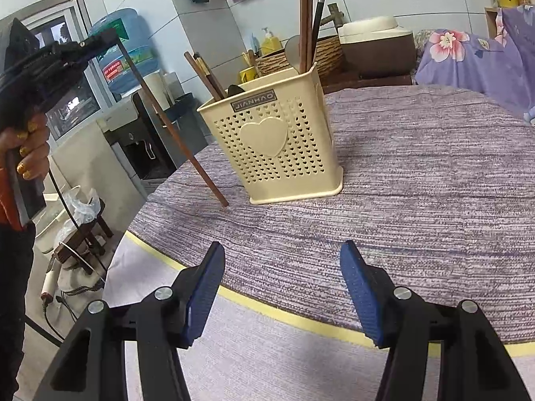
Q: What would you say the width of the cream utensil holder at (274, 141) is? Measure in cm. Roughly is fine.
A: The cream utensil holder at (274, 141) is roughly 13 cm across.
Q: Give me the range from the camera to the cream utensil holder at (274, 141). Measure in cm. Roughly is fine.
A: The cream utensil holder at (274, 141) appears at a camera distance of 27 cm.
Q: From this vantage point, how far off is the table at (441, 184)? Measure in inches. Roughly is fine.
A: The table at (441, 184) appears at a camera distance of 10 in.
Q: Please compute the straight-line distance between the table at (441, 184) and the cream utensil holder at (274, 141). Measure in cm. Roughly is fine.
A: distance from the table at (441, 184) to the cream utensil holder at (274, 141) is roughly 20 cm
